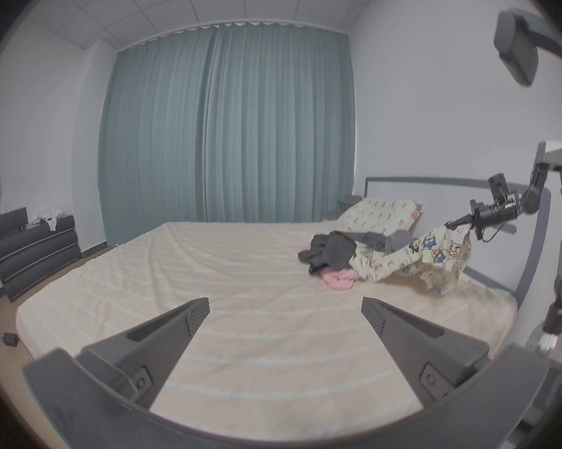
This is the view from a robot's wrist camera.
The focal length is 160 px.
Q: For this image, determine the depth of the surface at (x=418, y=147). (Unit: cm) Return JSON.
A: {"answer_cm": 84.1}
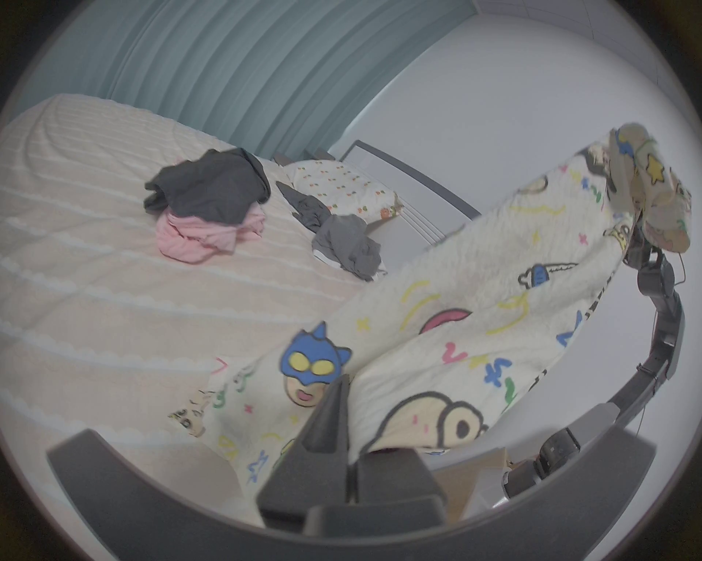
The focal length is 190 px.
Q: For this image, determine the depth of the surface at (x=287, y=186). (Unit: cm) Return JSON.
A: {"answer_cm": 77.2}
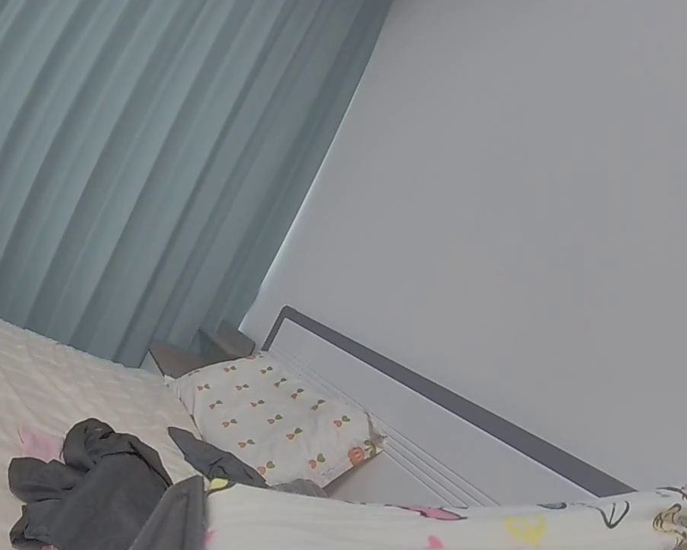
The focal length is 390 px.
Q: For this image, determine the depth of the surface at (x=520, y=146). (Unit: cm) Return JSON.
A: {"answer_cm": 115.4}
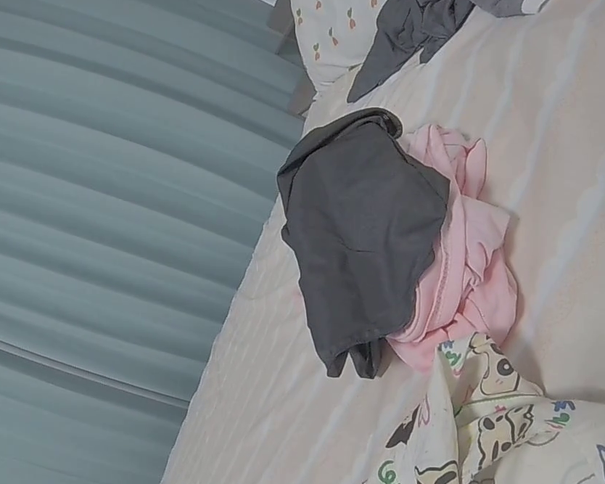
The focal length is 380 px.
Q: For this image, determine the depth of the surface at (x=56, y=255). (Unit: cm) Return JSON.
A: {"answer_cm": 133.7}
